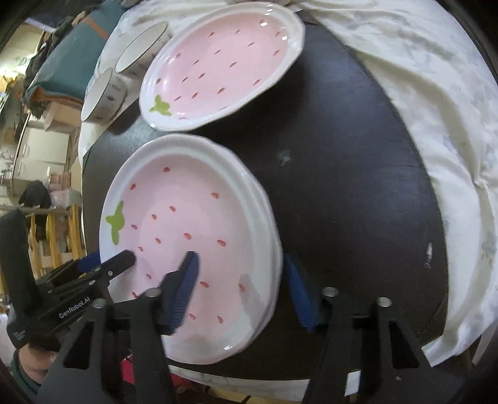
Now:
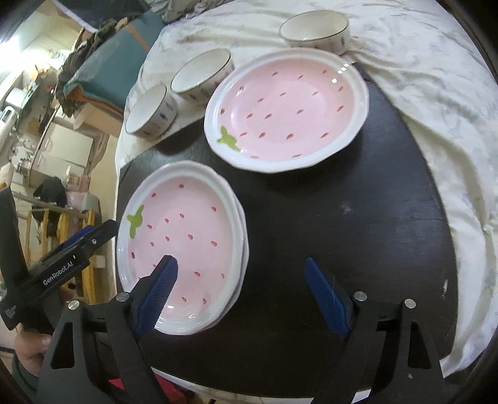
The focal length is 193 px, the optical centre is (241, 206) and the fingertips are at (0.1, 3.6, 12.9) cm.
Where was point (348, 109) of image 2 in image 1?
[283, 51]
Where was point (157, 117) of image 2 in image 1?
[105, 100]
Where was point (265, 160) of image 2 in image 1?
[192, 118]
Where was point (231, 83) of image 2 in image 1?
[167, 52]
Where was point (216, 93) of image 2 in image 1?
[152, 65]
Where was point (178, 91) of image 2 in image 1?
[119, 71]
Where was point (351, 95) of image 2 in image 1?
[287, 37]
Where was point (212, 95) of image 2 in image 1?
[148, 67]
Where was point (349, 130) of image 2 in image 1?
[278, 71]
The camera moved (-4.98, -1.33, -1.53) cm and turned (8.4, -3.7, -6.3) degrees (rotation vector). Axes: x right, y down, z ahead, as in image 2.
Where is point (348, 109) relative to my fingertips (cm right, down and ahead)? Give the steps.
Same point in image 1: (283, 51)
Lens distortion: too large to triangulate
Estimated depth ≈ 15.6 cm
Right of the camera ≈ 11.0 cm
Down from the camera ≈ -10.0 cm
From the fingertips = (right, down, depth) - fingertips = (11.0, -10.0, 15.6) - (0.1, 3.6, 12.9) = (10.9, -13.6, 2.7) cm
Would the fingertips close on that exact spot? no
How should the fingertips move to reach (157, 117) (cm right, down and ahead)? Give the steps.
Same point in image 1: (105, 100)
Lens distortion: too large to triangulate
Estimated depth ≈ 26.7 cm
Right of the camera ≈ -13.6 cm
Down from the camera ≈ -14.6 cm
From the fingertips = (right, down, depth) - fingertips = (-13.6, -14.6, 26.7) - (0.1, 3.6, 12.9) = (-13.7, -18.2, 13.8) cm
Would the fingertips close on that exact spot? no
